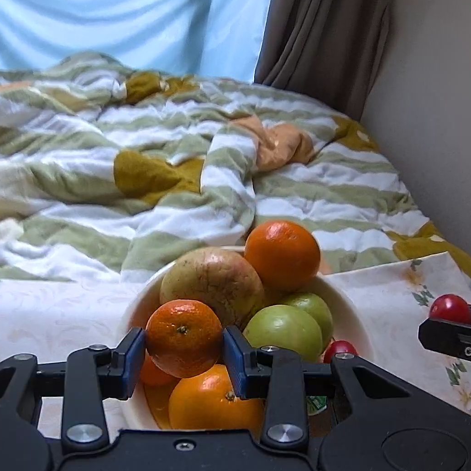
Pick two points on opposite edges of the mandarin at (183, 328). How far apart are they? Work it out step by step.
Physical size ≈ 3.4 cm
Edge pixels: (183, 299), (185, 379)
Size in the image = √((185 - 183)² + (379 - 299)²) = 80 px
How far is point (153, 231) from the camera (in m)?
0.508
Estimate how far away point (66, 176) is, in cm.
58.5
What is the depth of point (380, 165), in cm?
80.1
